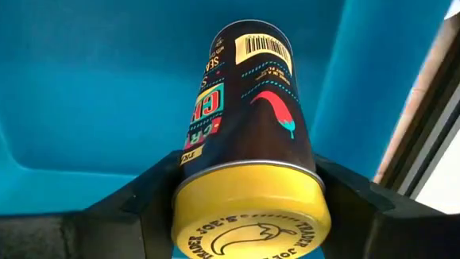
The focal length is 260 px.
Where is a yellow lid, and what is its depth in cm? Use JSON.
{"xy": [251, 210], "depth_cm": 6.3}
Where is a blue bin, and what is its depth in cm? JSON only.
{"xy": [85, 44], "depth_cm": 16.7}
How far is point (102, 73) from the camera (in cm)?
17.6
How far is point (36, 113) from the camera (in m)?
0.188
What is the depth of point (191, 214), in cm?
6.8
